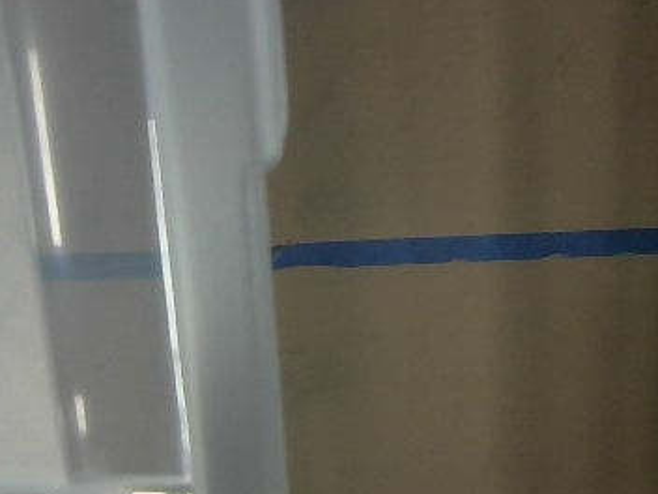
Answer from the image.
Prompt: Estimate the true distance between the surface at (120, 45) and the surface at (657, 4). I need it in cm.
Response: 17.7 cm

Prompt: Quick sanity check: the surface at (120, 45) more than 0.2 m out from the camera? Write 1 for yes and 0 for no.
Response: 1

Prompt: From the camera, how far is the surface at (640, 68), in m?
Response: 0.283 m

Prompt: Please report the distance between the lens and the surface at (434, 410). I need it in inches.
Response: 12.7 in

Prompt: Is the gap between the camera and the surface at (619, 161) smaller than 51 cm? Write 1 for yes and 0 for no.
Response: 1

